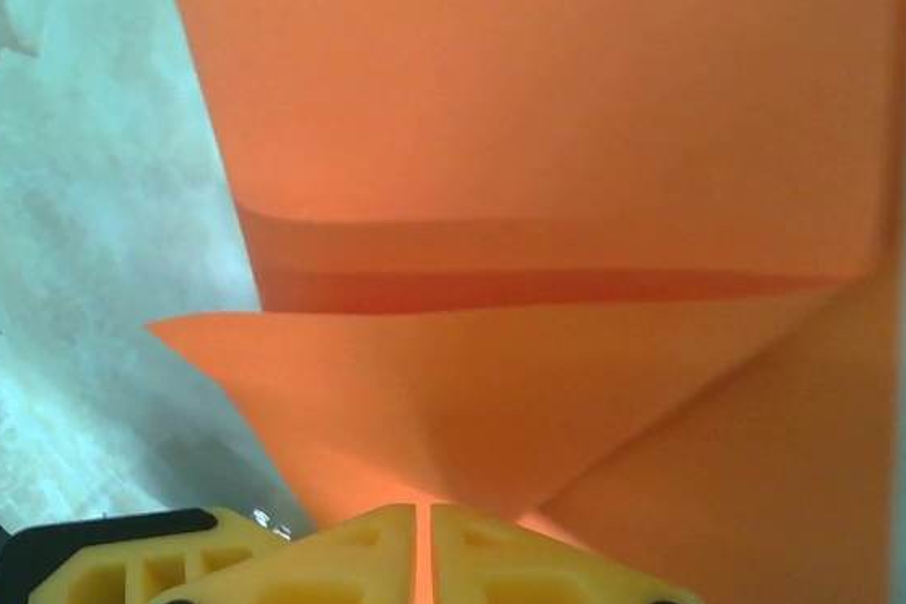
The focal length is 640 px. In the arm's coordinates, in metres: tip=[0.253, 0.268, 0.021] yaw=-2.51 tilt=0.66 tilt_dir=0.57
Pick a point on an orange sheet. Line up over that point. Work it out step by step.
Orange sheet: pixel (560, 147)
Going straight down, the gripper lands at: (464, 496)
Gap right in the image ≈ 0.012 m
Gap up in the image ≈ 0.055 m
Image right, in the arm's axes = (cos(yaw), sin(yaw)) = (cos(-2.51), sin(-2.51)) = (-0.807, -0.590)
Image up, in the arm's axes = (-sin(yaw), cos(yaw)) = (0.590, -0.807)
Move = gap right * image right + gap up * image up = 0.012 * (-0.807, -0.590) + 0.055 * (0.590, -0.807) = (0.023, -0.051) m
Goal = tip + move = (0.253, 0.268) + (0.023, -0.051) = (0.276, 0.217) m
Distance to move = sqrt(0.023^2 + (-0.051)^2) = 0.056 m
Lined up before moving (within 0.02 m)? 0.056 >= 0.02, so no
